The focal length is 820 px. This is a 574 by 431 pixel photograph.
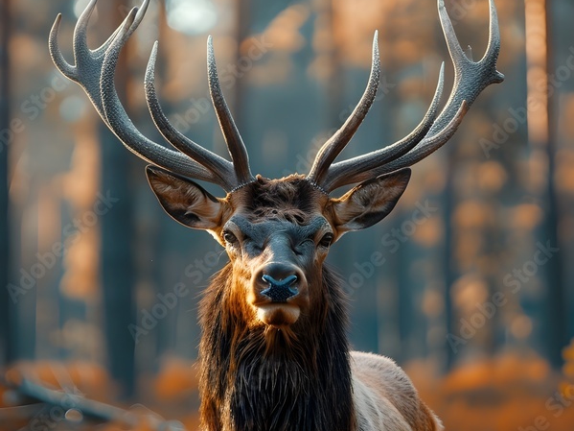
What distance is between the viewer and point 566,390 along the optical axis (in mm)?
7073

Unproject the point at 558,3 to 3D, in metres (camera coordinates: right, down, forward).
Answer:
(8.12, -6.34, 24.78)

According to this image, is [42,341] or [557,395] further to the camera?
[42,341]

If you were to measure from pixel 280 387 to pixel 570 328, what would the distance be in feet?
67.4

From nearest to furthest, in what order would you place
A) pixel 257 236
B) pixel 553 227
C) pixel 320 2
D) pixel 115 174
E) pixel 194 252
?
pixel 257 236 → pixel 115 174 → pixel 553 227 → pixel 320 2 → pixel 194 252

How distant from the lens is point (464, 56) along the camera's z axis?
5681 mm

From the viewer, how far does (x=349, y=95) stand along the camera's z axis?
22.2 meters

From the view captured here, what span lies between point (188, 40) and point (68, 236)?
15.4 metres

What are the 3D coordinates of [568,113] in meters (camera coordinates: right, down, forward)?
(9.24, -3.33, 27.08)

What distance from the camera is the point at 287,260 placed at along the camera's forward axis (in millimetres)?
4184

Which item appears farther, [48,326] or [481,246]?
[48,326]

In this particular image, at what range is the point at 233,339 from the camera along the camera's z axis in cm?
457

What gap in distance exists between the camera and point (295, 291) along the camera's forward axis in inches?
162

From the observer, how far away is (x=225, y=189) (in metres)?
5.19

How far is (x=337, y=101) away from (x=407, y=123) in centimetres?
511

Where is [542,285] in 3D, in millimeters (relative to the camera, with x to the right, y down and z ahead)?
(7806, 2138, 25059)

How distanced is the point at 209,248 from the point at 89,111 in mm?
17896

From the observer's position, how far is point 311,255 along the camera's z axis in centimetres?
450

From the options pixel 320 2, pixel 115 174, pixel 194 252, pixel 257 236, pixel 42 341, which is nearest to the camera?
pixel 257 236

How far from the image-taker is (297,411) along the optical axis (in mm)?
4456

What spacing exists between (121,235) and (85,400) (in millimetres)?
3529

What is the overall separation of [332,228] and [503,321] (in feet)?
94.1

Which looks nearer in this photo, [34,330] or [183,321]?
[34,330]
